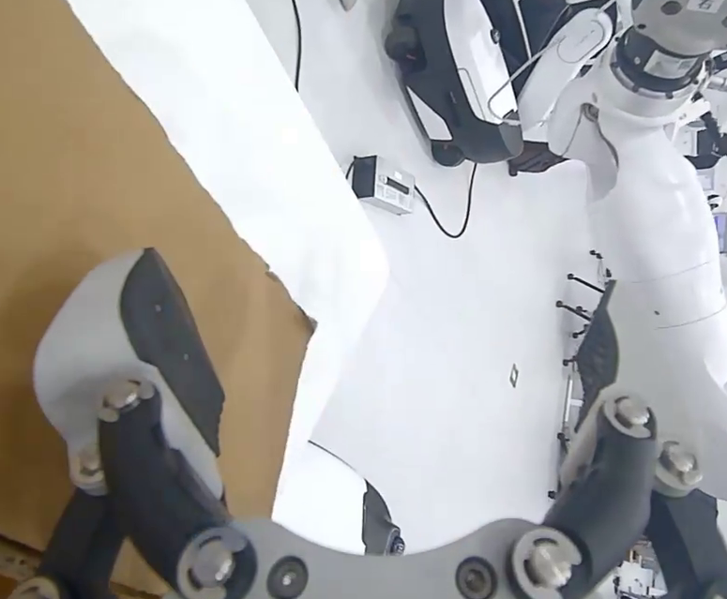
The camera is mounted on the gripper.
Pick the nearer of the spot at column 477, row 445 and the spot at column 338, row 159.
the spot at column 338, row 159

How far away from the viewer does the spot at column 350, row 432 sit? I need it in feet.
4.8 ft

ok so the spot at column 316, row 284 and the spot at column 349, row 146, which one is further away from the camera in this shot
the spot at column 349, row 146

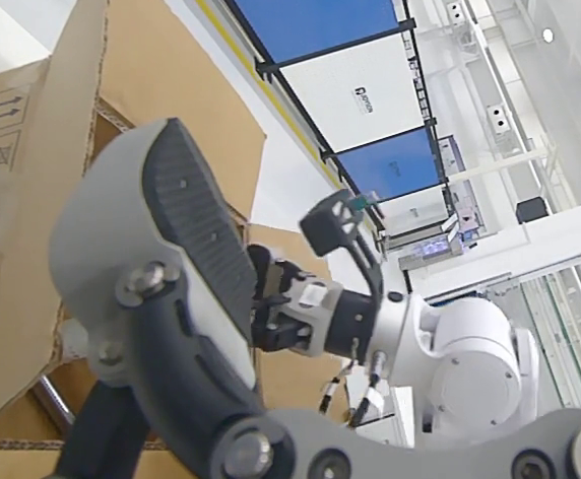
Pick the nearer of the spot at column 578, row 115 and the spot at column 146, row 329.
the spot at column 146, row 329

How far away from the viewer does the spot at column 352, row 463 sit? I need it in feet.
0.2 ft

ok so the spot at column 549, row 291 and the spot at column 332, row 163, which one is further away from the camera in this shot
the spot at column 549, row 291

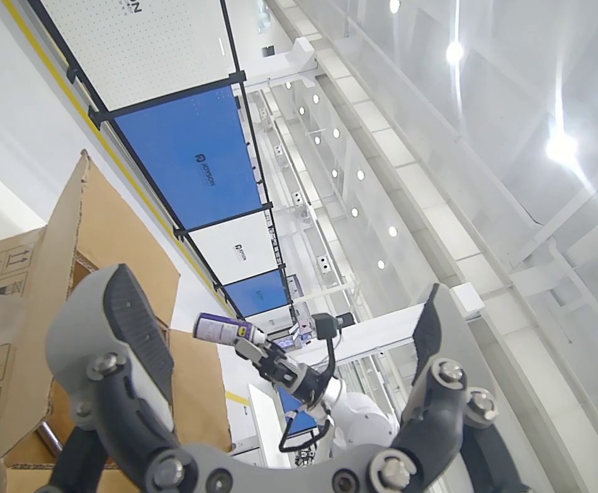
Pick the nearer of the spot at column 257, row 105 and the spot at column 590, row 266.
the spot at column 590, row 266

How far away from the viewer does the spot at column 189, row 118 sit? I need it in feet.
7.9 ft

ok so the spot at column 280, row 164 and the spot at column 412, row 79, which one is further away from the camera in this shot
the spot at column 280, row 164

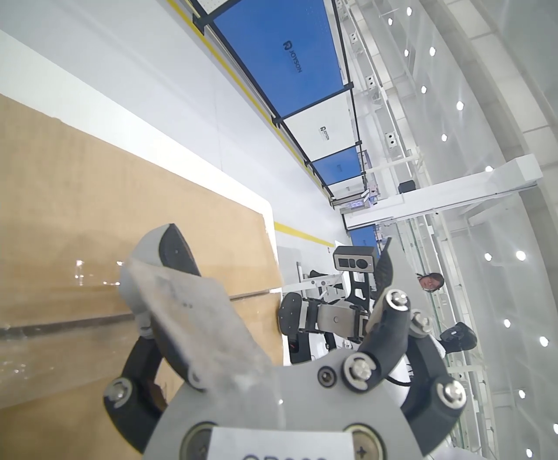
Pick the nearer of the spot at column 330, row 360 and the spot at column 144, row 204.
the spot at column 330, row 360

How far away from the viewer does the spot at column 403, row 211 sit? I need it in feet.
15.2 ft

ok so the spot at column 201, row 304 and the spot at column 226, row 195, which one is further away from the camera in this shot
the spot at column 226, row 195

